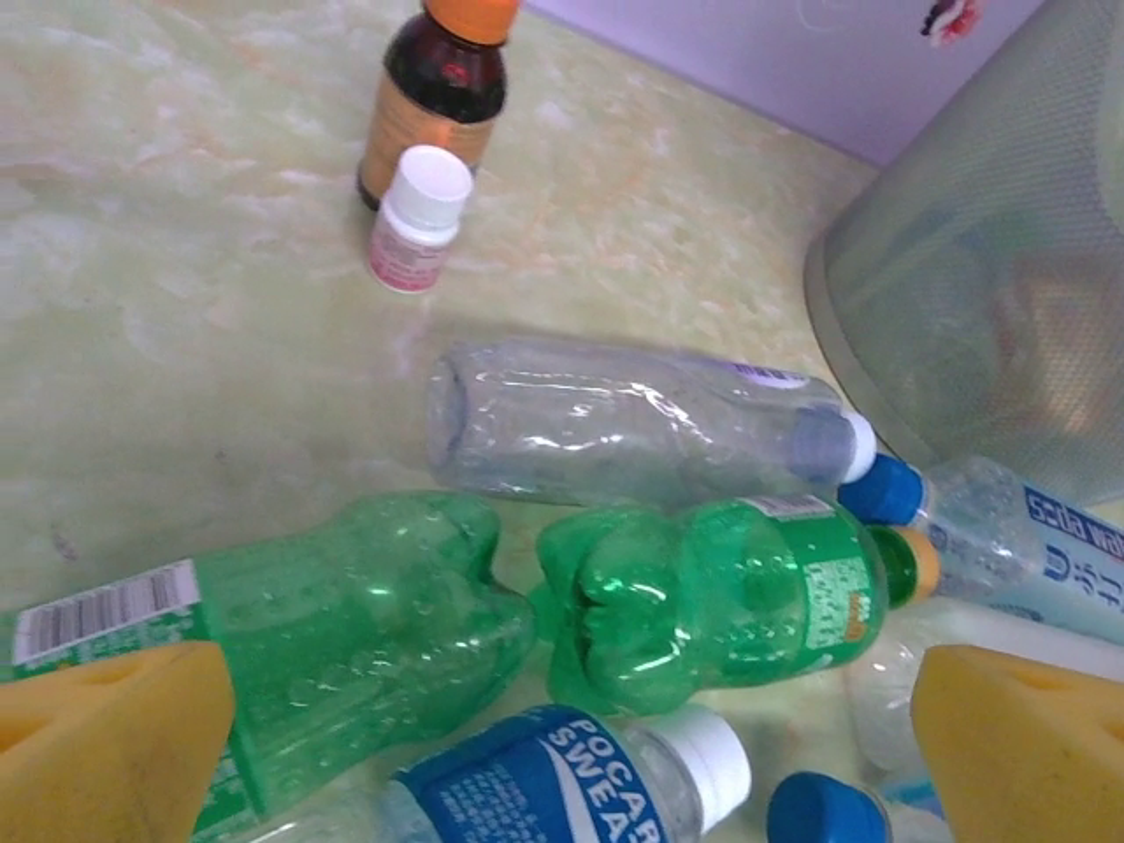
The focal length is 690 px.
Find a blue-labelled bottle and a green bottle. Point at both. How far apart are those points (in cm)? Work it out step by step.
Blue-labelled bottle: at (1021, 552), depth ≈ 27.4 cm
Green bottle: at (747, 592), depth ≈ 20.1 cm
Offset across the image ≈ 13.0 cm
Depth offset = 27.4 - 20.1 = 7.3 cm
Straight-line distance = sqrt(offset across the image^2 + depth offset^2) = sqrt(13.0^2 + 7.3^2) = 14.9 cm
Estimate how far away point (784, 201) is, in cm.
42.7
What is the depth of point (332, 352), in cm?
24.1
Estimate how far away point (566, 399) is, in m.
0.212
